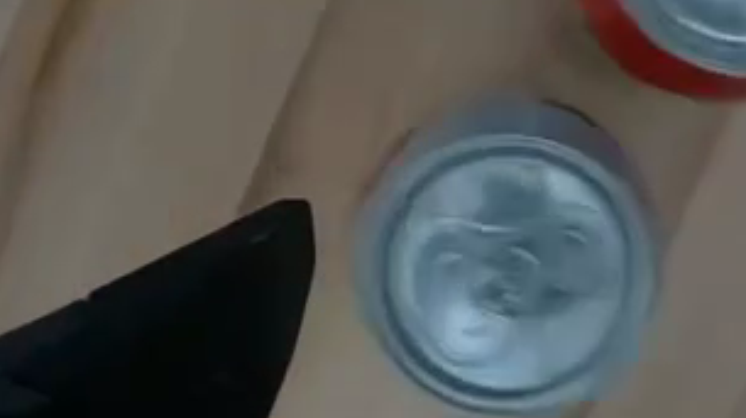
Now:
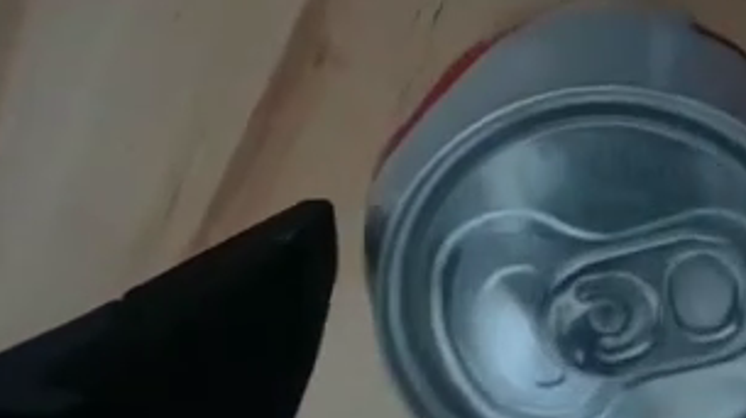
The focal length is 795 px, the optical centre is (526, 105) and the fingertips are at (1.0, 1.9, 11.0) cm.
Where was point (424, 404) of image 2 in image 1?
[400, 355]
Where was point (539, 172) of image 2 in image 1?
[465, 192]
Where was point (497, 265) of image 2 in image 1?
[443, 255]
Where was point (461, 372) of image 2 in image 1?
[425, 333]
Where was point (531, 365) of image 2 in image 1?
[470, 321]
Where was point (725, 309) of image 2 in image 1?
[583, 274]
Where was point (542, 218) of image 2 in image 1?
[467, 223]
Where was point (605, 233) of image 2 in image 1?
[507, 227]
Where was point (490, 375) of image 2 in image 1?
[444, 332]
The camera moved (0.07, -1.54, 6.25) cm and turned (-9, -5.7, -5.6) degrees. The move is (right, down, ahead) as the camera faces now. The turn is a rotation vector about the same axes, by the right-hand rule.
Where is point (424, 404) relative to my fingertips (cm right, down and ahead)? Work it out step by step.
Match in image 1: (400, 355)
Lens distortion: small
Without the rotation = (400, 355) rotated by (9, 5.7, 5.6) degrees = (466, 212)
Shift in y = 212 - 404 = -192 px
Pixels from centre = 212 - 105 = 107 px
Depth = (focal length * move down - pixels from centre * move ahead) / shift = (795 * (-1.54) - 107 * 6.25) / (-192) = (-1224.3 - 668.75) / (-192) = -1893.05 / (-192) = 9.9 cm
Right of the camera = (x - centre x) * depth / focal length = (424 - 526) * 9.9 / 795 = -1.3 cm
Down from the camera = (y - centre y) * depth / focal length = (404 - 105) * 9.9 / 795 = 3.7 cm
Offset = (right, down, depth) - fingertips = (-1.3, 3.7, 9.9) - (1.0, 1.9, 11.0) = (-2.3, 1.8, -1.1) cm
Is that point where the fingertips would close? maybe
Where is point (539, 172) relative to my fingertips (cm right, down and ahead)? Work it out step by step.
Match in image 1: (465, 192)
Lens distortion: small
Without the rotation = (465, 192) rotated by (9, 5.7, 5.6) degrees = (542, 64)
Shift in y = 64 - 172 = -108 px
Pixels from centre = 64 - 105 = -41 px
Depth = (focal length * move down - pixels from centre * move ahead) / shift = (795 * (-1.54) - (-41) * 6.25) / (-108) = (-1224.3 - (-256.25)) / (-108) = -968.05 / (-108) = 9.0 cm
Right of the camera = (x - centre x) * depth / focal length = (539 - 526) * 9.0 / 795 = 0.1 cm
Down from the camera = (y - centre y) * depth / focal length = (172 - 105) * 9.0 / 795 = 0.8 cm
Offset = (right, down, depth) - fingertips = (0.1, 0.8, 9.0) - (1.0, 1.9, 11.0) = (-0.9, -1.1, -2.0) cm
Is that point where the fingertips would close? maybe
